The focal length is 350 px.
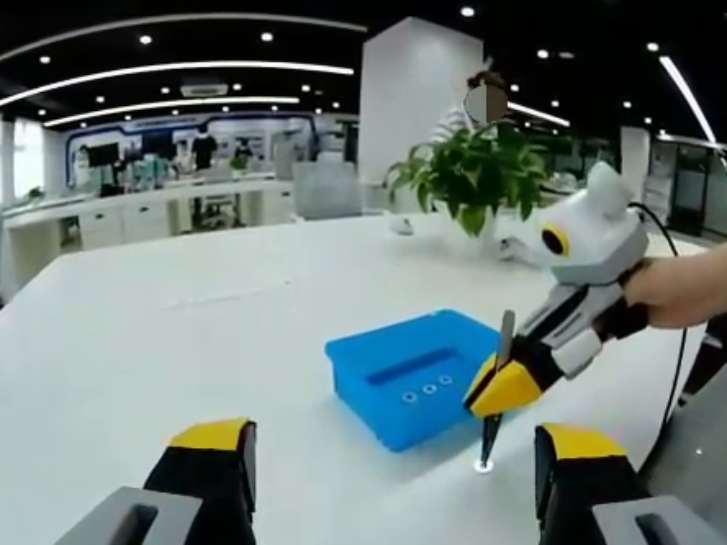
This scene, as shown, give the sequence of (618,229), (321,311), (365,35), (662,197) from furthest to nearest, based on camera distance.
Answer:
(662,197), (365,35), (321,311), (618,229)

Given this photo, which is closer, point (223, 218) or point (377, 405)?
point (377, 405)

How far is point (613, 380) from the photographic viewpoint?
31.7 cm

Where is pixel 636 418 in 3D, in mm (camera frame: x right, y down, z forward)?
(275, 156, 250)

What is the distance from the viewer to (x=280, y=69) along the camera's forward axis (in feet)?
14.79

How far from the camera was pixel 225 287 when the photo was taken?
24.22 inches

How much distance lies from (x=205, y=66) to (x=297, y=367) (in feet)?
16.89

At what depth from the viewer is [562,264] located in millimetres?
232

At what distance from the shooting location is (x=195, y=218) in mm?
4371

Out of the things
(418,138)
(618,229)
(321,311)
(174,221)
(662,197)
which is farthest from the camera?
(662,197)

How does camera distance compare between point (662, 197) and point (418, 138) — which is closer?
point (418, 138)

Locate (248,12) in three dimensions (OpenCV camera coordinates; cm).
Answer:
(-136.4, -281.5, 285.0)

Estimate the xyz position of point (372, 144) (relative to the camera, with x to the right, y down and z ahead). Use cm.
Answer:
(8.0, -137.0, 354.1)

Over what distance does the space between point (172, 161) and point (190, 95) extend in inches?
42.82

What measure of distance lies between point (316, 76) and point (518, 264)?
513.4 cm

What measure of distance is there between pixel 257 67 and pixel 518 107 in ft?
13.09

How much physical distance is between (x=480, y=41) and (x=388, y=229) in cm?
330.8

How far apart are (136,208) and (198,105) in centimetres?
335.6

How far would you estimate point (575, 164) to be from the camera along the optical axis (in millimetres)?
4373

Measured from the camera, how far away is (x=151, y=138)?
4364 millimetres

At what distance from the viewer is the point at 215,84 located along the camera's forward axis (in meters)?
4.47

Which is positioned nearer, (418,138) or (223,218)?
(418,138)

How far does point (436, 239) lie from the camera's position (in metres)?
0.98
